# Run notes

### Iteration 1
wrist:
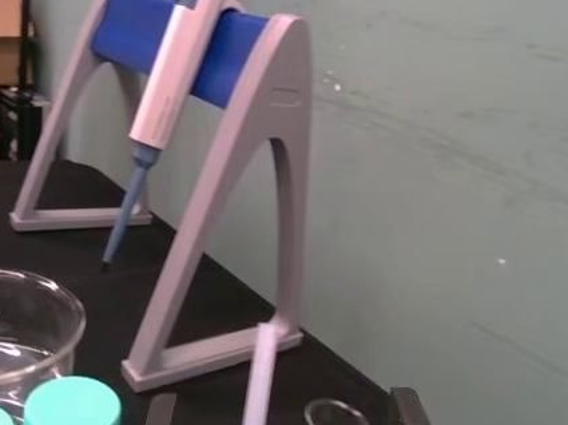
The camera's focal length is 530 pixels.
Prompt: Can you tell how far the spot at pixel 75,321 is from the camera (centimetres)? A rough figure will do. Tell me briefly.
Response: Close to 25 cm.

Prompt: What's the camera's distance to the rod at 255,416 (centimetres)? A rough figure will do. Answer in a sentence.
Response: That's 17 cm.

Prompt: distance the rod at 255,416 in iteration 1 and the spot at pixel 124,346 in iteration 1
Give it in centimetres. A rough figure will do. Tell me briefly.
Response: Approximately 28 cm.

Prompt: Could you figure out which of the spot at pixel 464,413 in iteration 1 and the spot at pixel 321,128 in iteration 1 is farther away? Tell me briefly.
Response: The spot at pixel 321,128 in iteration 1, I'd say.


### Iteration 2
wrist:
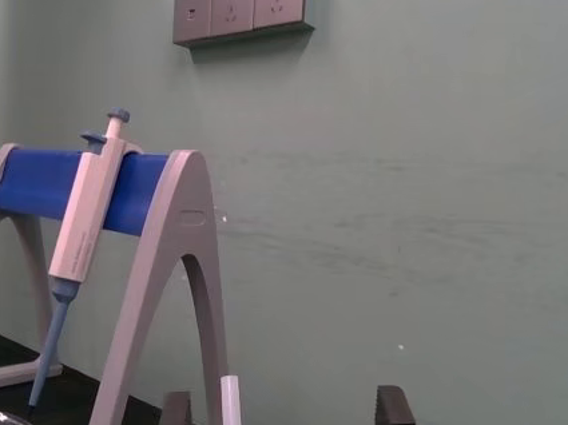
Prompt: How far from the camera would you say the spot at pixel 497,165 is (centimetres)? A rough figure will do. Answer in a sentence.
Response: The camera is 63 cm from the spot at pixel 497,165.

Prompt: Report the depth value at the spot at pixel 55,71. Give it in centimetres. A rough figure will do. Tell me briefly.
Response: Close to 117 cm.

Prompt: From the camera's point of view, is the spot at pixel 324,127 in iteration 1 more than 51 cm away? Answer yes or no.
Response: Yes.

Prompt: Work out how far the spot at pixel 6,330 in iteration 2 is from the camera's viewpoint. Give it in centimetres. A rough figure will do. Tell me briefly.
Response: 130 cm.

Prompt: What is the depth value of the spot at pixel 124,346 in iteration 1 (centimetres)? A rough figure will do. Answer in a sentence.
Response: That's 42 cm.

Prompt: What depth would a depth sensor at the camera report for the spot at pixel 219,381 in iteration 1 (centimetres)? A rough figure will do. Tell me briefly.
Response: About 41 cm from the camera.

